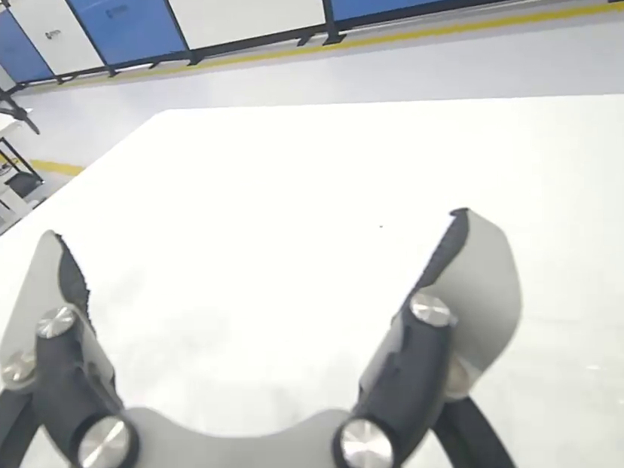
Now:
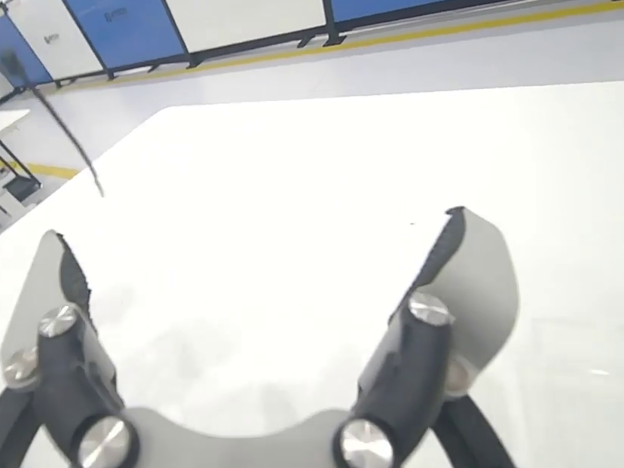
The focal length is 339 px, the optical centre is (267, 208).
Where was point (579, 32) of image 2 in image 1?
[575, 33]
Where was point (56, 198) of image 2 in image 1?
[57, 198]
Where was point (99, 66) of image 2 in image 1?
[100, 63]
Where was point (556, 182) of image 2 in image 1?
[516, 192]
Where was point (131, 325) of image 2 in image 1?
[128, 318]
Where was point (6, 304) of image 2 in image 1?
[12, 298]
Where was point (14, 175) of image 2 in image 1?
[16, 171]
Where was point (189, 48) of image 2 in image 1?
[190, 45]
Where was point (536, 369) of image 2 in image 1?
hidden
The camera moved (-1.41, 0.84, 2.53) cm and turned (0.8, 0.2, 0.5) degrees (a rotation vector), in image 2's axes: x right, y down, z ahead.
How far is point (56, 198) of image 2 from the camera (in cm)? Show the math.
Match in image 1: (57, 198)
Lens distortion: small
Without the rotation = (57, 198) rotated by (-0.8, -0.2, -0.5) degrees = (55, 205)
Shift in y = 205 - 198 = 7 px, too small to triangulate
Estimated depth ≈ 53.4 cm
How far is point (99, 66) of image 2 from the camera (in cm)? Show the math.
Match in image 1: (100, 63)
Lens distortion: small
Without the rotation = (100, 63) rotated by (-0.8, -0.2, -0.5) degrees = (98, 70)
Shift in y = 70 - 66 = 4 px, too small to triangulate
Estimated depth ≈ 341.1 cm
